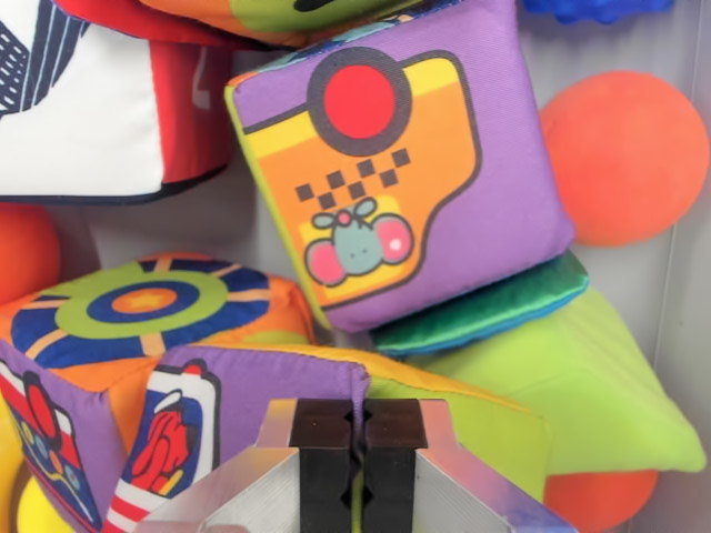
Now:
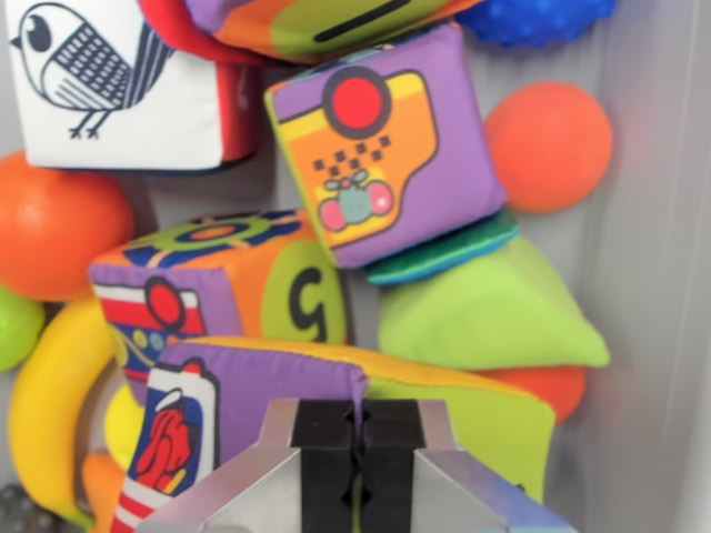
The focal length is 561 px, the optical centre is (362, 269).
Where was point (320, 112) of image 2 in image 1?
[306, 116]
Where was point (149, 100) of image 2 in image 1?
[55, 97]
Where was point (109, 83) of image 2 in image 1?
[0, 75]
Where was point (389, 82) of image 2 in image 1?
[407, 71]
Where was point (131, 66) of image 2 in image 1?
[29, 48]
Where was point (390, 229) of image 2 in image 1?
[408, 282]
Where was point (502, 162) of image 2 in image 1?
[560, 182]
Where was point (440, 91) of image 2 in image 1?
[484, 84]
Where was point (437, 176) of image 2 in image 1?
[476, 207]
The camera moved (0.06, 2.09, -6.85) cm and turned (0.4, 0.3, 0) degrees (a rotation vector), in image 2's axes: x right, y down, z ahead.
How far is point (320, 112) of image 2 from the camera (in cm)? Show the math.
In image 1: (306, 116)
Lens distortion: small
Without the rotation = (306, 116) rotated by (-0.4, -0.3, 0) degrees = (303, 120)
Parallax in x = 303 − 320 = -17 px
Pixels from centre = 303 − 362 = -59 px
Depth = (focal length × move right − pixels from centre × move ahead) / parallax = (561 × 0.06 − (-59) × (-6.85)) / (-17) = (33.66 − 404.15) / (-17) = -370.49 / (-17) = 21.8 cm
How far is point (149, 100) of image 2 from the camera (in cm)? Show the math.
In image 1: (55, 97)
Lens distortion: small
Without the rotation = (55, 97) rotated by (-0.4, -0.3, 0) degrees = (52, 101)
Parallax in x = 52 − 149 = -97 px
Pixels from centre = 52 − 362 = -310 px
Depth = (focal length × move right − pixels from centre × move ahead) / parallax = (561 × 0.06 − (-310) × (-6.85)) / (-97) = (33.66 − 2123.5) / (-97) = -2089.84 / (-97) = 21.5 cm
